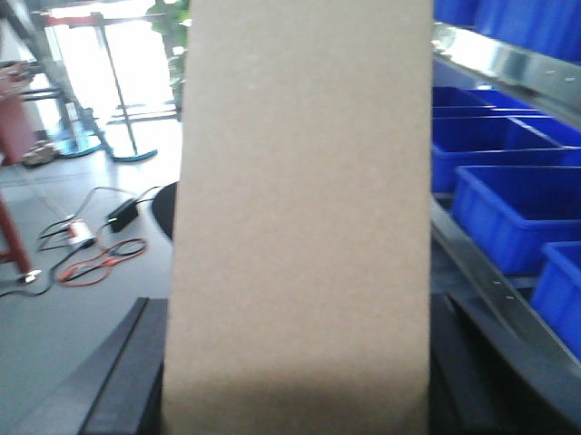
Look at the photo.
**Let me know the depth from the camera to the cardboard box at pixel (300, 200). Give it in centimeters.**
8 cm

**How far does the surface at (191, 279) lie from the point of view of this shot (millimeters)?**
80 mm

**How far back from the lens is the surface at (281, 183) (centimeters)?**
8 cm

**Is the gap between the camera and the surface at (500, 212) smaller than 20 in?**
no

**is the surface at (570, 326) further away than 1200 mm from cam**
no

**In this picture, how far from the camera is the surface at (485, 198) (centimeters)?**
101 cm

